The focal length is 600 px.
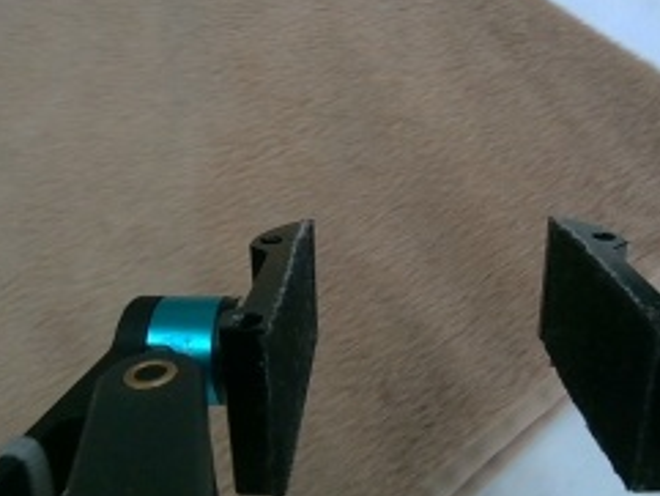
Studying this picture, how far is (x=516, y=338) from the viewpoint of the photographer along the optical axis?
0.168 meters

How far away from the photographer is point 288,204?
0.199 metres

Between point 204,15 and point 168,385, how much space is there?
220 mm

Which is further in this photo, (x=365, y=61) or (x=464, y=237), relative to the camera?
(x=365, y=61)

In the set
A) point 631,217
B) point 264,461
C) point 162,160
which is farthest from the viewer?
point 162,160

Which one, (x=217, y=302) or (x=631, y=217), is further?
(x=631, y=217)

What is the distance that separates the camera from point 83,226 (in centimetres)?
20.3

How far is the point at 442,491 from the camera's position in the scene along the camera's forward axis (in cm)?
15.2

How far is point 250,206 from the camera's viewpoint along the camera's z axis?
0.199 m

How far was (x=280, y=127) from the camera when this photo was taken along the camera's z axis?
0.217m

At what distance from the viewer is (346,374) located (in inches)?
6.57

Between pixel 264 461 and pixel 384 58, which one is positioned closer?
pixel 264 461

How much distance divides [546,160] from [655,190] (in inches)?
1.39

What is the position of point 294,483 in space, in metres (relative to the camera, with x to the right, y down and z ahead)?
(-0.009, 0.061, 0.154)

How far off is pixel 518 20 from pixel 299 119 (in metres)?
0.093

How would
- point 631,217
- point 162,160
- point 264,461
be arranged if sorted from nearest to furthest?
point 264,461
point 631,217
point 162,160

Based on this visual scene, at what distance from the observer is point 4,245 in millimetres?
204

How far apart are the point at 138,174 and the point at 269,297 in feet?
0.476

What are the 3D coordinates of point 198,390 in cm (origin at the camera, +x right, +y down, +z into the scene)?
(-1.5, 1.6, 6.8)

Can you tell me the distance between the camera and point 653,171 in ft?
0.602

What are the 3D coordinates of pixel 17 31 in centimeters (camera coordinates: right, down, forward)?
(-13.3, -9.2, 26.1)

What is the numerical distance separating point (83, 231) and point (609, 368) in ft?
0.564

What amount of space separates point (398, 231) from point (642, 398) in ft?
0.395
